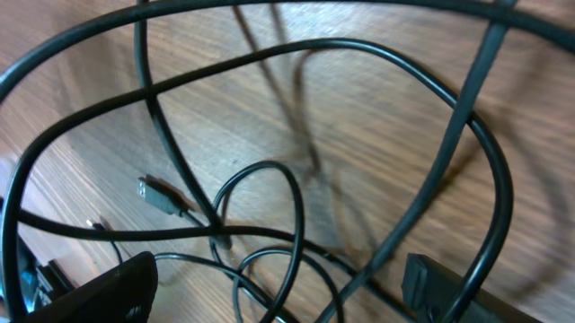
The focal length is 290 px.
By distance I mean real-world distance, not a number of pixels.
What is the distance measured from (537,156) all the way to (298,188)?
0.273 feet

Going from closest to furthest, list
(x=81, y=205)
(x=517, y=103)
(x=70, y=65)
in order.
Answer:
(x=517, y=103), (x=70, y=65), (x=81, y=205)

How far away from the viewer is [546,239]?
0.09m

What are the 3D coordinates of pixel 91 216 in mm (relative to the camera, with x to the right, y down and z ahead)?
(-191, 56, 286)

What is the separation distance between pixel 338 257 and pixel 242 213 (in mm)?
57

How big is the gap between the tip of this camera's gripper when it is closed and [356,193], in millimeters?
42

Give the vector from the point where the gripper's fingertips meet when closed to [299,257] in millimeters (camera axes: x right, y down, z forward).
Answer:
(7, 9, 37)

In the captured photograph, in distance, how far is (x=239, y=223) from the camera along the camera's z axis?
16.2 centimetres

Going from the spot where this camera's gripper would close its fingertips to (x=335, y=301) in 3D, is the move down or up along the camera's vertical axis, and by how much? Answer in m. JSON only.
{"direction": "down", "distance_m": 0.031}

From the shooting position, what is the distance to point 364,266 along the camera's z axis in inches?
4.87

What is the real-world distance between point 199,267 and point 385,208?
140 millimetres

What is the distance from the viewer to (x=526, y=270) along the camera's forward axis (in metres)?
0.09

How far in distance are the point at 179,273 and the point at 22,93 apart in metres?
0.27

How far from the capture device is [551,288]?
0.290ft

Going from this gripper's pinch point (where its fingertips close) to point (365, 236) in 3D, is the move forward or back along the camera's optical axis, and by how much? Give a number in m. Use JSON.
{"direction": "forward", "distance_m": 0.025}

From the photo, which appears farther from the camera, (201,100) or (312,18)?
(201,100)

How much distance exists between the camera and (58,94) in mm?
252

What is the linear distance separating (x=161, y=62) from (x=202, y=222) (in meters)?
0.10

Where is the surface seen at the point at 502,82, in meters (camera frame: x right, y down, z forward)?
(0.062, -0.022, 0.082)

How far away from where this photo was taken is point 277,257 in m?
0.15

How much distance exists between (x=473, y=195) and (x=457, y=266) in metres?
0.03

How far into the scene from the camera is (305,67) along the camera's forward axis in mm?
115

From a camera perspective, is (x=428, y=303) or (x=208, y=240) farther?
(x=208, y=240)

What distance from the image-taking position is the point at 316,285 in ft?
0.47

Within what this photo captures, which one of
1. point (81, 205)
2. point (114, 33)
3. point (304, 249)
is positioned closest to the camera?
point (304, 249)

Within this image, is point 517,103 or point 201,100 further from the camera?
point 201,100

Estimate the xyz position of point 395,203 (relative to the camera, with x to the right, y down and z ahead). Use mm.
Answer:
(42, 16, 109)
